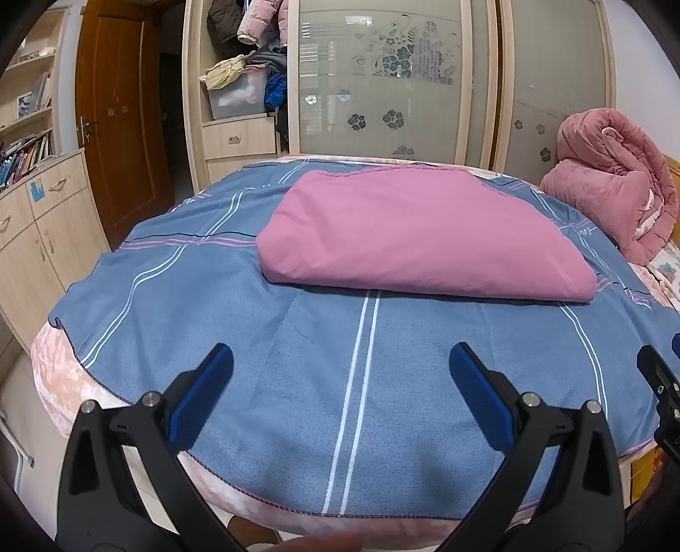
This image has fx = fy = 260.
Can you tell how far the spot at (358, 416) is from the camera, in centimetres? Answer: 18.7 centimetres
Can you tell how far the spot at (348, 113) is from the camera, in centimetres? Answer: 101.1 centimetres
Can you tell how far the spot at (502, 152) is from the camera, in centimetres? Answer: 100.2 centimetres
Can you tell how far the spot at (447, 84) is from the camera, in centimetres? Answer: 86.9 centimetres
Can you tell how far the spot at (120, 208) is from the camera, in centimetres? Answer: 134.0 centimetres
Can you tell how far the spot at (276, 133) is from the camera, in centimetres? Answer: 113.3 centimetres
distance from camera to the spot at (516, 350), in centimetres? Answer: 23.4 centimetres
